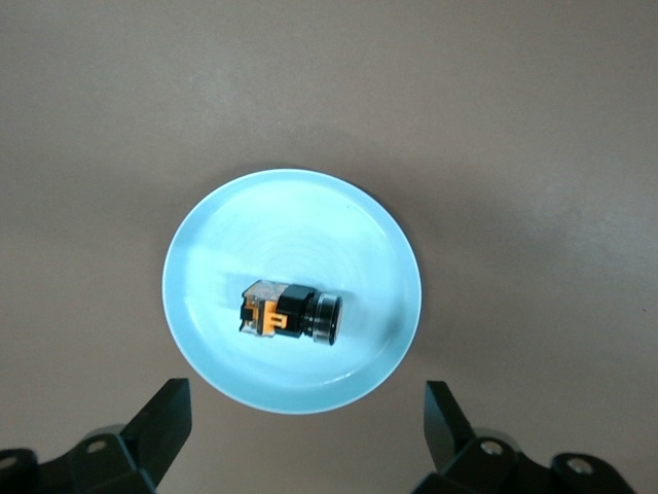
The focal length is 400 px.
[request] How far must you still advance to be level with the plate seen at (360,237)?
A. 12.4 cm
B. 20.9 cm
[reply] A
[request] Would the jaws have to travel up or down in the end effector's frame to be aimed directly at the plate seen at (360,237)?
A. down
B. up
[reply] B
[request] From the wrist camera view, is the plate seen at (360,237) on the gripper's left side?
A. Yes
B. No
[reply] B
